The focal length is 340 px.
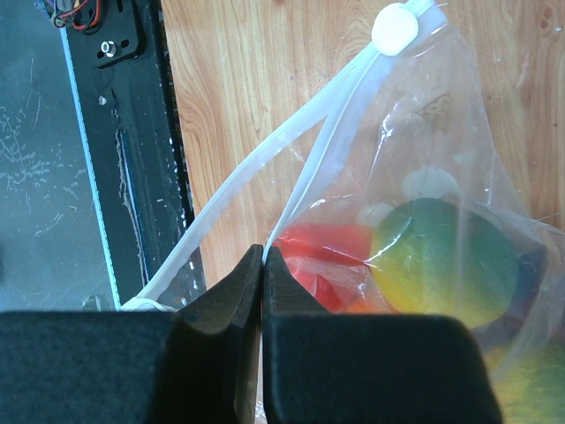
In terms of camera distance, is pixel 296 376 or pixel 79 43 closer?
pixel 296 376

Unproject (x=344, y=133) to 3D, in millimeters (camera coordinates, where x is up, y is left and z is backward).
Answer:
(57, -49, -258)

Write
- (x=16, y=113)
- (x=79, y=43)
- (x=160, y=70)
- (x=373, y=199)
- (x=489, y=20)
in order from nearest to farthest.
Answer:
(x=489, y=20) → (x=373, y=199) → (x=160, y=70) → (x=79, y=43) → (x=16, y=113)

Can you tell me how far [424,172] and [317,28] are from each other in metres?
0.127

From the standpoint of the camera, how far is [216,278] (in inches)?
12.73

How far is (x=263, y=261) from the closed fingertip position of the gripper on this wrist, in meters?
0.024

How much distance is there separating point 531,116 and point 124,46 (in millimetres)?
330

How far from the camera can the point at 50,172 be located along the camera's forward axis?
41.3 centimetres

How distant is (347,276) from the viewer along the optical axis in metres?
0.239

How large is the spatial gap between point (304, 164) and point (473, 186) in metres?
0.118

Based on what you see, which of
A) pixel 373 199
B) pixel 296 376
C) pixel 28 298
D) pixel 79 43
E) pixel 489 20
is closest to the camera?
pixel 296 376

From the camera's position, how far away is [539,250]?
8.26 inches

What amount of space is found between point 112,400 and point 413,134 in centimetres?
24.4

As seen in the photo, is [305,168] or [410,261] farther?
[305,168]

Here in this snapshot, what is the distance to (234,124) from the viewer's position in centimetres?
28.6

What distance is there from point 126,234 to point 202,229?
0.104m

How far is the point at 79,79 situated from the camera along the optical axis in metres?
0.361

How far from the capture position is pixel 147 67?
1.041ft

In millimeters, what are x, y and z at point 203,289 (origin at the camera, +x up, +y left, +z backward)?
(-78, 74, -334)

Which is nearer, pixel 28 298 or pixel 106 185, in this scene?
pixel 106 185

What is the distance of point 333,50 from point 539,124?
13.5 centimetres

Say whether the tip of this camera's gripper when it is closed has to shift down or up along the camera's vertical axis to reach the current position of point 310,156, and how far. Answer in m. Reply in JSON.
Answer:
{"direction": "up", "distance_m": 0.060}

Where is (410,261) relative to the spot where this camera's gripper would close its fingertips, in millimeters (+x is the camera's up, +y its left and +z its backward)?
(-14, -92, -74)

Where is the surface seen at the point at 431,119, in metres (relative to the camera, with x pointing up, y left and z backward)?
(0.060, -0.101, -0.228)

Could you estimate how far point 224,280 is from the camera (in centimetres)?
10.3

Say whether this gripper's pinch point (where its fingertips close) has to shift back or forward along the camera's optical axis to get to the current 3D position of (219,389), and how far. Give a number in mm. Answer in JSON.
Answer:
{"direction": "back", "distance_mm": 94}

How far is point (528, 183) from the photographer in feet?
0.658
